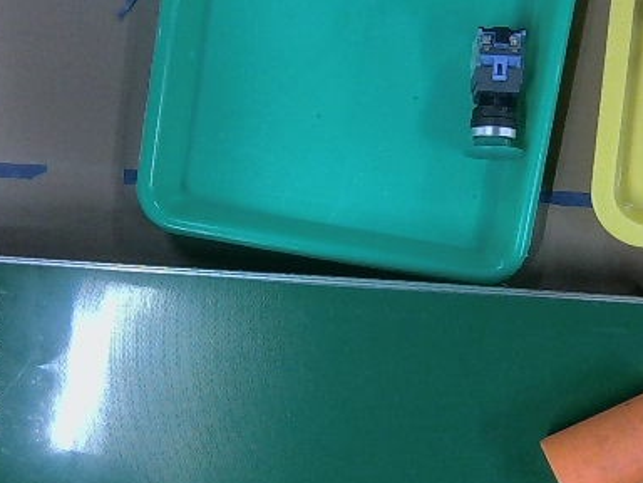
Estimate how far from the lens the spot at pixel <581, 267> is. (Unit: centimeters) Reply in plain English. The distance between the camera and the spot at pixel <581, 267> comes out to 50.8 cm.
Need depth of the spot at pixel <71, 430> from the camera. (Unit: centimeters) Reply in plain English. The spot at pixel <71, 430> sits 48.6 cm from the camera.
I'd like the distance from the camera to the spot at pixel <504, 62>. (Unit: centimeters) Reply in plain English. In camera coordinates, the spot at pixel <504, 62> has a depth of 46.2 cm.
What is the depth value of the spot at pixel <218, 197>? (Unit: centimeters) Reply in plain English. The depth of the spot at pixel <218, 197> is 53.0 cm.
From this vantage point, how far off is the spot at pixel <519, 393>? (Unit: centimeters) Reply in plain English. Along the camera's viewing axis, the spot at pixel <519, 393> is 45.2 cm out.
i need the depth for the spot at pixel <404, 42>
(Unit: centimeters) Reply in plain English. From the viewpoint of this photo, the spot at pixel <404, 42> is 50.7 cm away.
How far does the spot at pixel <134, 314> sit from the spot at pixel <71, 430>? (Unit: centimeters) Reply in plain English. The 3D distance between the spot at pixel <71, 430> and the spot at pixel <134, 314> comes to 8.2 cm.
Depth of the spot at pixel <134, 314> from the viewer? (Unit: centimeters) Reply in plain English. The image puts the spot at pixel <134, 314> at a depth of 47.5 cm.
